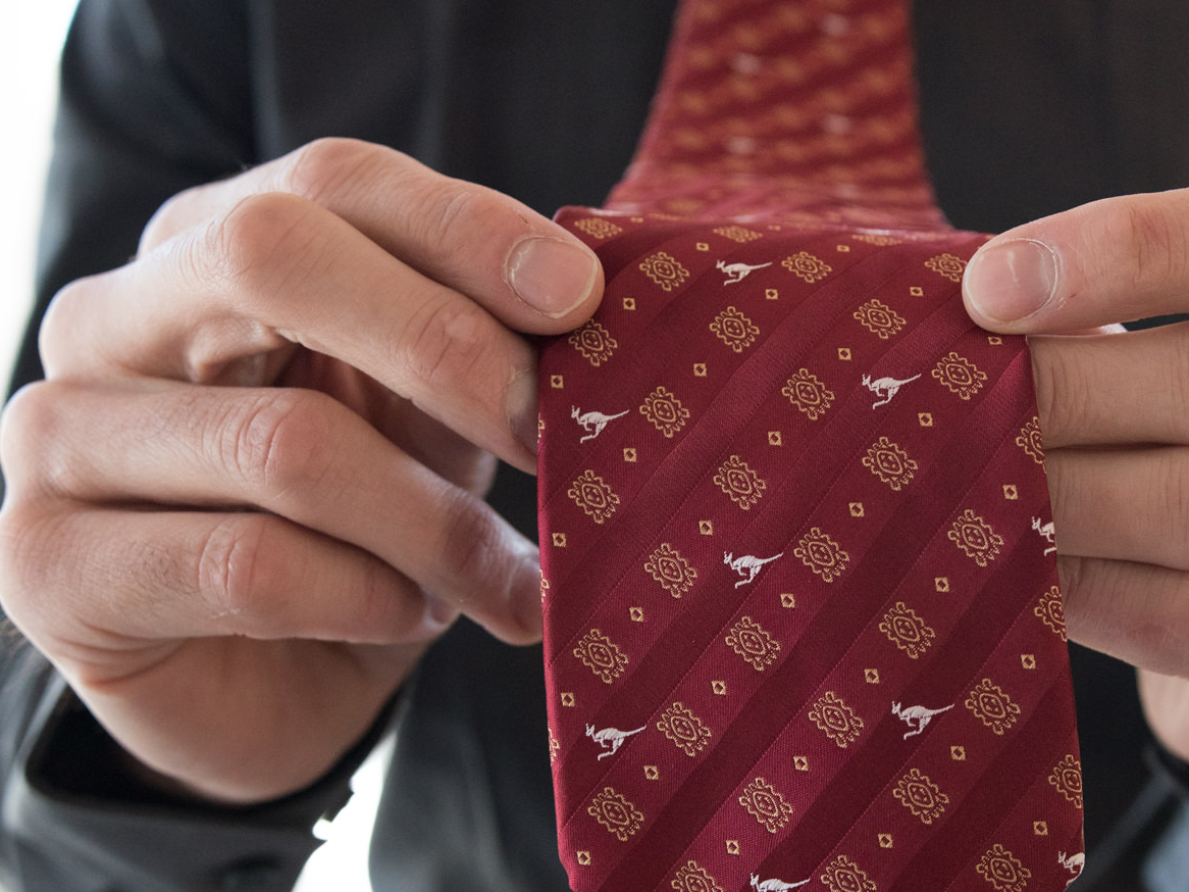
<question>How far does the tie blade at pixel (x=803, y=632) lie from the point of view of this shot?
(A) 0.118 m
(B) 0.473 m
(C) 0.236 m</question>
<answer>(C) 0.236 m</answer>
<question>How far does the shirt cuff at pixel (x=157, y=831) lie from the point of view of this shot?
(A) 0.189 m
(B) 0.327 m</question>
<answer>(B) 0.327 m</answer>
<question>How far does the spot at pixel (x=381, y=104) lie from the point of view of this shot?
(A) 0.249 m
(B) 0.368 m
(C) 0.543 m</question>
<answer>(B) 0.368 m</answer>
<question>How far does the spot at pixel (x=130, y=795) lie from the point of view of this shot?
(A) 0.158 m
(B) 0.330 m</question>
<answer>(B) 0.330 m</answer>
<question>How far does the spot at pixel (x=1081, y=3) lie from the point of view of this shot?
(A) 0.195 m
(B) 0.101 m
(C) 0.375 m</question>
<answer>(C) 0.375 m</answer>
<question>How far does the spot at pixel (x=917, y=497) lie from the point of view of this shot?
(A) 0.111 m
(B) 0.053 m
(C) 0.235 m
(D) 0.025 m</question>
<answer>(C) 0.235 m</answer>
